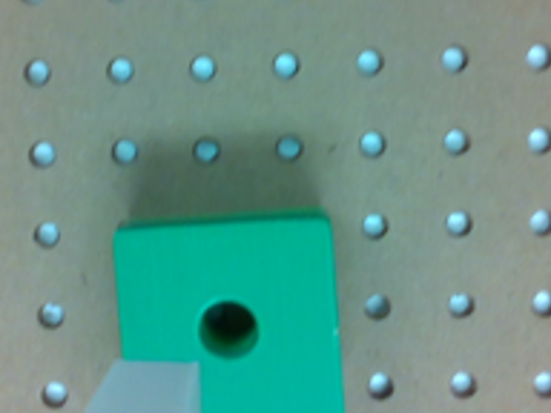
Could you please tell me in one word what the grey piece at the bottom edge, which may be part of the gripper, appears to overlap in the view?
Block
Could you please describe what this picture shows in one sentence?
A green block with a round hole in it sits in front of a brown pegboard, with a grey object partly visible at the bottom edge.
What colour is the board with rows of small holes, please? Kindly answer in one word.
Brown
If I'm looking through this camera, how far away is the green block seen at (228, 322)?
266 millimetres.
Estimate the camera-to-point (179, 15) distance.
261 millimetres.
